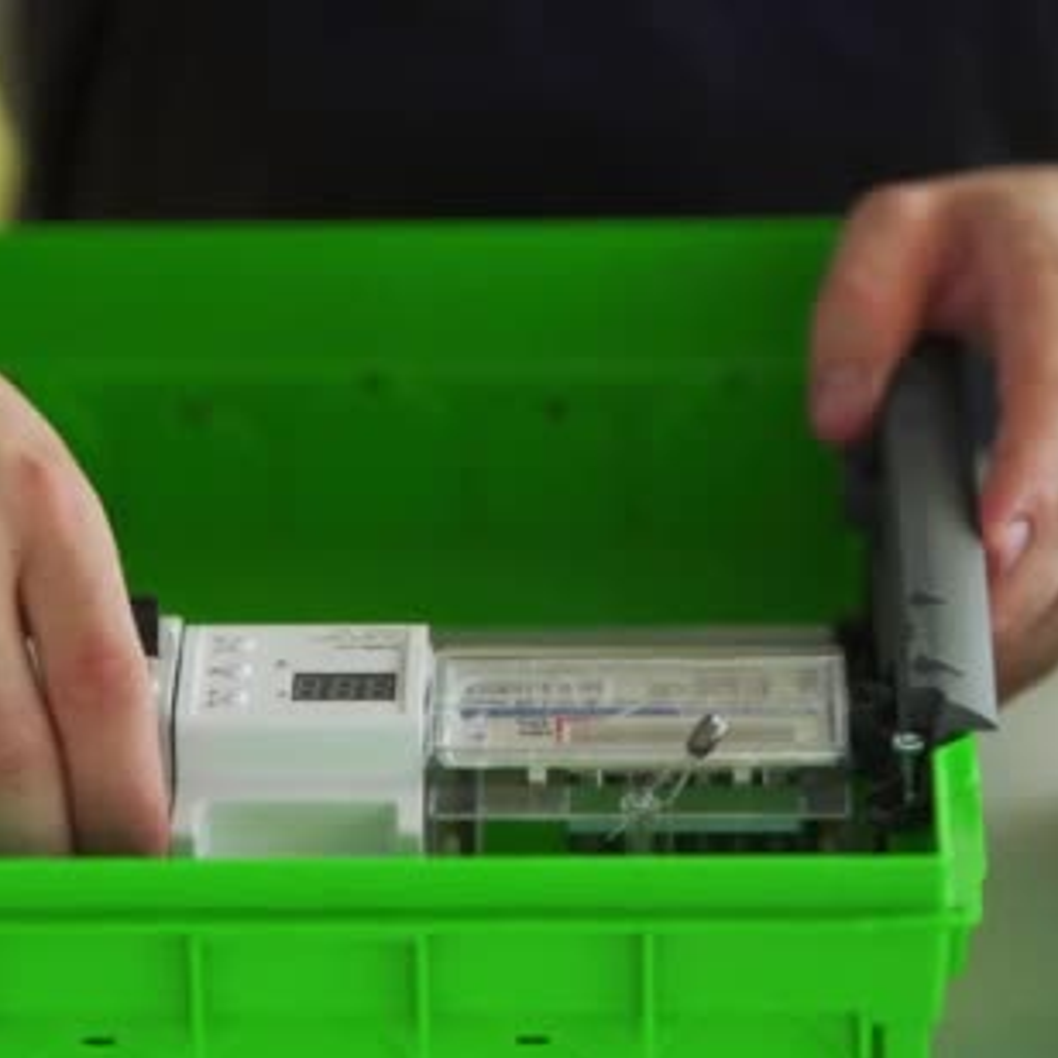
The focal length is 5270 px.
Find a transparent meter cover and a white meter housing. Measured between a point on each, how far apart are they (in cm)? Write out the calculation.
Transparent meter cover: at (637, 709), depth ≈ 125.5 cm
White meter housing: at (300, 740), depth ≈ 122.4 cm
Gap in the image plane ≈ 8.0 cm
Depth gap = 125.5 - 122.4 = 3.1 cm
Straight-line distance = √(gap in the image plane² + depth gap²) = √(8.0² + 3.1²) = 8.6 cm
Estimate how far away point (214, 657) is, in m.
1.253
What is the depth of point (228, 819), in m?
1.223
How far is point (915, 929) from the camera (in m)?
1.167
